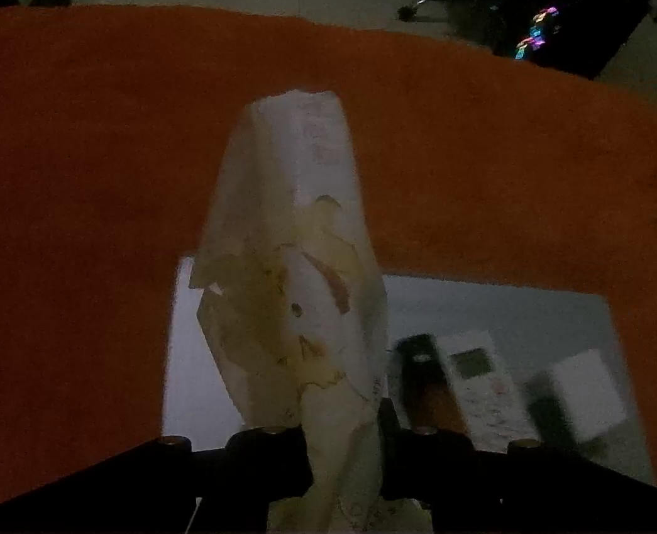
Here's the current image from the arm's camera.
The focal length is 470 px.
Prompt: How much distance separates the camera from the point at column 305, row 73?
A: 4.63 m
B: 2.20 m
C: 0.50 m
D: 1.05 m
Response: C

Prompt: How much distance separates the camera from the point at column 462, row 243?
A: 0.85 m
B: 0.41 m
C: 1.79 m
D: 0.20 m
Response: B

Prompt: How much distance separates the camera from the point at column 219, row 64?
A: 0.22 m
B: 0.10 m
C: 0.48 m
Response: C

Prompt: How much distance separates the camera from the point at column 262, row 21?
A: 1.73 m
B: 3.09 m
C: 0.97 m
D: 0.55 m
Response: D

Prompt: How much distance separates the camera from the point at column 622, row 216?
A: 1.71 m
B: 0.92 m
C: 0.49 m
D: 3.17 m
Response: C

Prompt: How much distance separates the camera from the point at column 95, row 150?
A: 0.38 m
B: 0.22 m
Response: A

